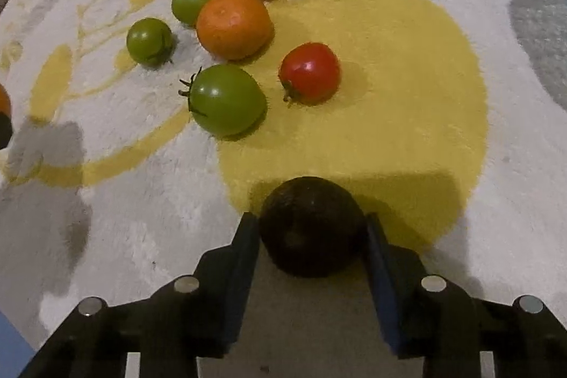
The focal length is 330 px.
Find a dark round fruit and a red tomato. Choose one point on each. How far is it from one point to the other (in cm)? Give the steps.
Dark round fruit: at (311, 223), depth ≈ 10.8 cm
Red tomato: at (309, 75), depth ≈ 14.2 cm
Difference in the image plane ≈ 5.6 cm
Depth difference = 14.2 − 10.8 = 3.4 cm
Straight-line distance = √(difference in the image plane² + depth difference²) = √(5.6² + 3.4²) = 6.6 cm
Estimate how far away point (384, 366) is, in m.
0.109
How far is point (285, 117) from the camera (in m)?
0.156
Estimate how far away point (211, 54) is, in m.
0.165
